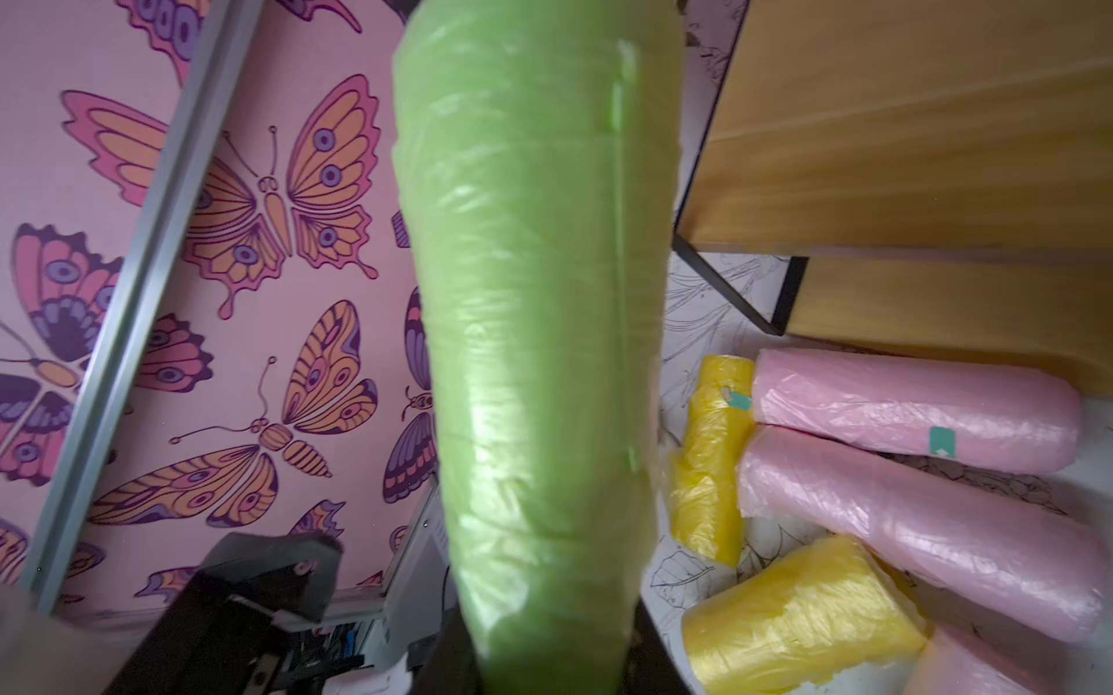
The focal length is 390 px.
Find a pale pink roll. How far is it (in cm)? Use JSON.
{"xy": [917, 515], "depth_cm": 20.6}
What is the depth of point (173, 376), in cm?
40.4
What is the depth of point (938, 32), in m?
0.139
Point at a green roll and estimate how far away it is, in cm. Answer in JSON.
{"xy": [539, 90], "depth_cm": 5.3}
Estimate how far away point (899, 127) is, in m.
0.140
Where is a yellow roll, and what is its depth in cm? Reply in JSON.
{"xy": [720, 423], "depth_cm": 28.9}
